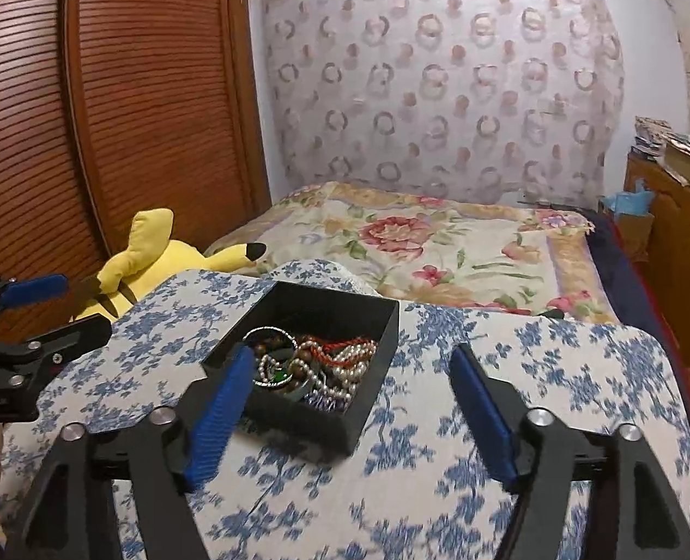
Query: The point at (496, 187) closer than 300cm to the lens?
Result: yes
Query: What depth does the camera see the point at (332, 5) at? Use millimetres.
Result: 1597mm
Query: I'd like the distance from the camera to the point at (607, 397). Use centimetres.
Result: 22.4cm
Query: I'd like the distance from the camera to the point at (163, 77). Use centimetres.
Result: 83.1cm
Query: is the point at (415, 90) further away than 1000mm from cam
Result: yes
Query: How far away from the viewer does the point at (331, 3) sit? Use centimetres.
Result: 158.9cm
